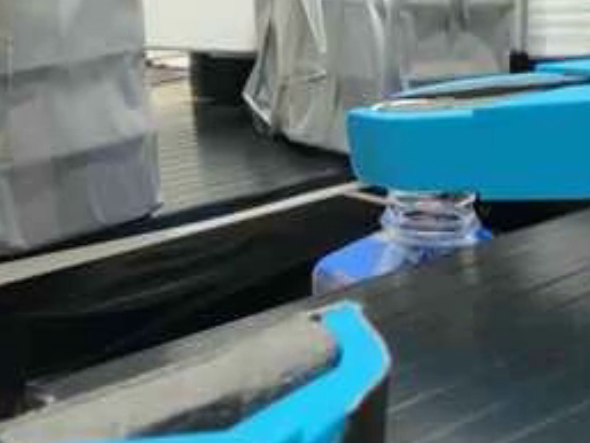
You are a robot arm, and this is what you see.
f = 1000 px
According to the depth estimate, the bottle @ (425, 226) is 40cm from the camera.
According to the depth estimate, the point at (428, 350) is 29cm from the camera.
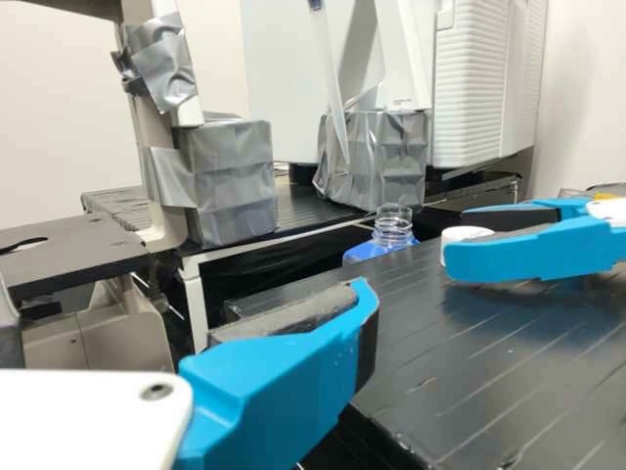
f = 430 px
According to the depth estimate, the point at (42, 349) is 32cm from the camera.
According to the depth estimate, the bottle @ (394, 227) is 40cm from the camera.
